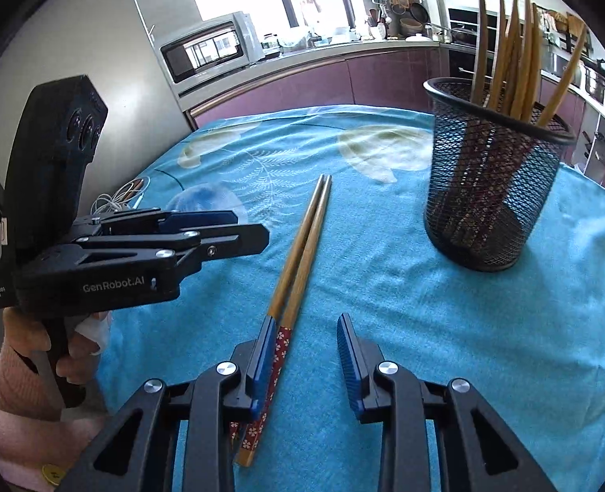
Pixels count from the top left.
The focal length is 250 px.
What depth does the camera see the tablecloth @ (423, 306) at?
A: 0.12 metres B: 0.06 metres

A

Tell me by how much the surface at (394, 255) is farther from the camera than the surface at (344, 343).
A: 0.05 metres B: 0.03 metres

A

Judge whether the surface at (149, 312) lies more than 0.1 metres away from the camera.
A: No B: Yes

B

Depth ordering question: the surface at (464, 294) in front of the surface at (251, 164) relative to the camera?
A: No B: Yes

B

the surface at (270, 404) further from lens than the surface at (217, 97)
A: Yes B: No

B

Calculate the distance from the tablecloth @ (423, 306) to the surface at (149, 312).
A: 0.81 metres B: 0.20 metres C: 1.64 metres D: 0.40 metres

B

